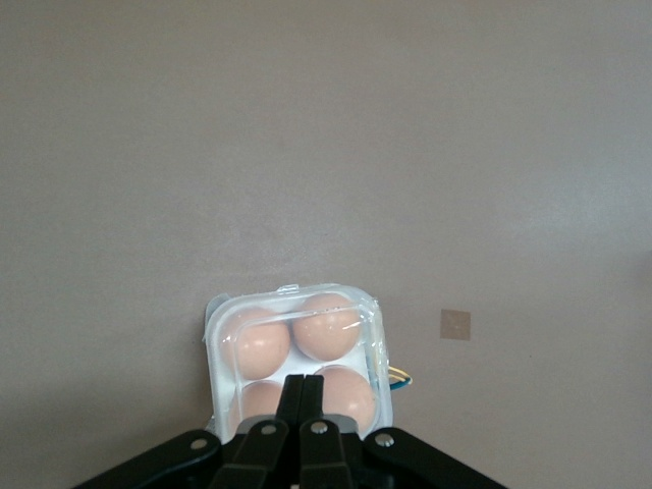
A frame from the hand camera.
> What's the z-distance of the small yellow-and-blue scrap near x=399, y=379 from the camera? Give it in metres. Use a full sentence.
The small yellow-and-blue scrap near x=399, y=379 sits 0.299m from the camera.
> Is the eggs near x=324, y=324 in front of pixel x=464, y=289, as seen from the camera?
Yep.
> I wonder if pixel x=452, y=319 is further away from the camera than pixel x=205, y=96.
Yep.
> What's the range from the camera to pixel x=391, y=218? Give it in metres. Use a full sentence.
Seen from the camera, pixel x=391, y=218 lies at a depth of 0.318m.
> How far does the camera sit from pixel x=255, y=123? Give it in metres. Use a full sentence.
The estimated depth of pixel x=255, y=123 from the camera is 0.289m.
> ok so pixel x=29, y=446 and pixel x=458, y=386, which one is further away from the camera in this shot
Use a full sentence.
Of pixel x=29, y=446 and pixel x=458, y=386, the more distant from the viewpoint is pixel x=458, y=386.
